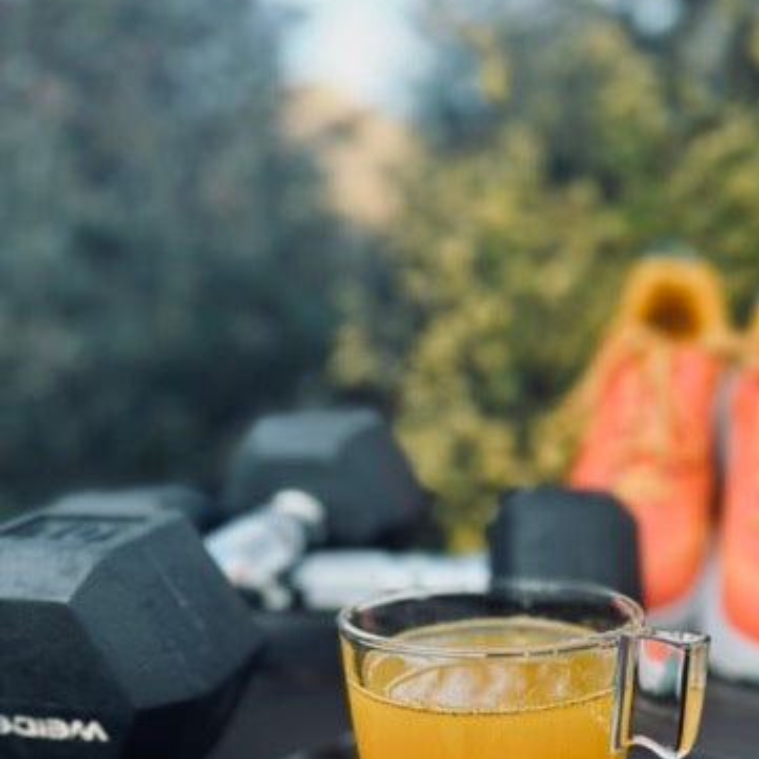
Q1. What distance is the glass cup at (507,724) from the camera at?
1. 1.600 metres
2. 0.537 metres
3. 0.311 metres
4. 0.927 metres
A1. 2

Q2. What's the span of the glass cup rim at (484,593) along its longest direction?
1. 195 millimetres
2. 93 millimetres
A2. 2

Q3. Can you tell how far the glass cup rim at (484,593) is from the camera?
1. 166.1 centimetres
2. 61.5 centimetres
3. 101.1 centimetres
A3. 2

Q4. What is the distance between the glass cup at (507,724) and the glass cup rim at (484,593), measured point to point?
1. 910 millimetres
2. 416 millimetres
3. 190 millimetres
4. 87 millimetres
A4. 4

